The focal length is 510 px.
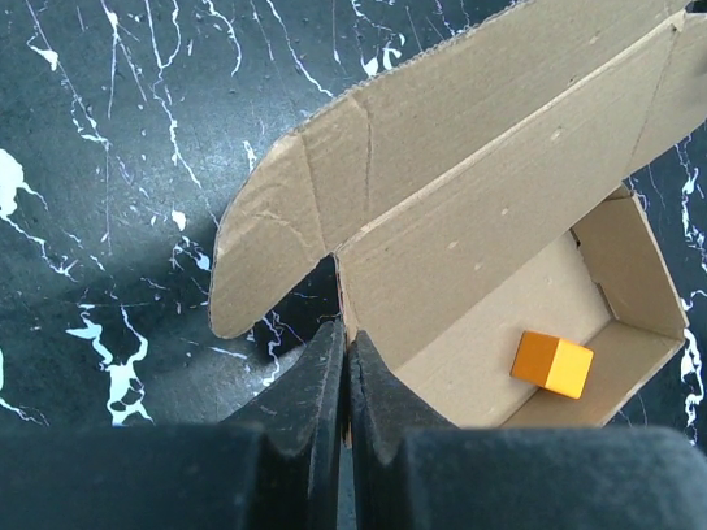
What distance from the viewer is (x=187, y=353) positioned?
0.234 metres

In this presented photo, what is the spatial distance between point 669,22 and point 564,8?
0.075 metres

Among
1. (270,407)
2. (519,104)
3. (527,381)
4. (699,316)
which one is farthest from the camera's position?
(699,316)

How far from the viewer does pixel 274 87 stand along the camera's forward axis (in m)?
0.246

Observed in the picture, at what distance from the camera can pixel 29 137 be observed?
0.681 ft

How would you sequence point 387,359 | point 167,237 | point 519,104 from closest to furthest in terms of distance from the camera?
point 519,104 < point 387,359 < point 167,237

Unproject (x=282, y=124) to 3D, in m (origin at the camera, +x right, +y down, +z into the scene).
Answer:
(-0.034, -0.068, 0.248)

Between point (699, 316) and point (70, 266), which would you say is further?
point (699, 316)

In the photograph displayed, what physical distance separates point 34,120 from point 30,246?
0.052 meters

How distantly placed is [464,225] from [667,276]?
0.169 m

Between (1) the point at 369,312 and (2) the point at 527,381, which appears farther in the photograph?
(2) the point at 527,381

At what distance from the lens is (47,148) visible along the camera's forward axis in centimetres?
21.0

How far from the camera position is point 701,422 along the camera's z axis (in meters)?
0.375

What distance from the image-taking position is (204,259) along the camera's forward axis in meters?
0.236

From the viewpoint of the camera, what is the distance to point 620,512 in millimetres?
30

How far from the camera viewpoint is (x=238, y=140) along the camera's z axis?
240mm

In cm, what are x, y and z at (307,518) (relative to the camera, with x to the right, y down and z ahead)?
(-0.5, 2.7, 5.4)

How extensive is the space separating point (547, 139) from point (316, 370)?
0.126 meters

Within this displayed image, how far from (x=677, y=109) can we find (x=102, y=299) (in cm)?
27.5

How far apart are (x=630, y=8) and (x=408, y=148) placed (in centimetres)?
9.8

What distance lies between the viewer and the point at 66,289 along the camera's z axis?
215 mm

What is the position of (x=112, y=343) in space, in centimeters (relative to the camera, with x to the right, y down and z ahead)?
(-10.6, 3.5, 22.2)

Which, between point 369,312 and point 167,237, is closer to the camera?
point 369,312
